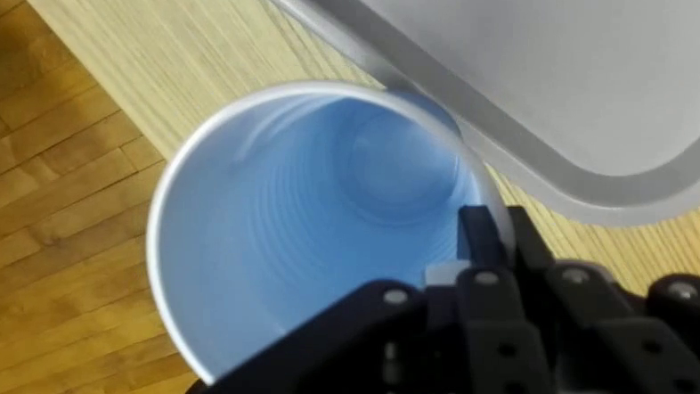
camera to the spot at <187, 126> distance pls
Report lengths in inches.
Roughly 13.4 inches.
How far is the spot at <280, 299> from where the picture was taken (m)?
Roughly 0.217 meters.
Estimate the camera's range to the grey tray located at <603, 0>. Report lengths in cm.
Roughly 26.9 centimeters.
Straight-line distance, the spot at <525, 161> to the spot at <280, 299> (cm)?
Roughly 14.3 centimeters.
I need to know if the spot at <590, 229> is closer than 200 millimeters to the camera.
No.
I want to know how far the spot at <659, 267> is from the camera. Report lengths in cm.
Roughly 33.4 centimeters.
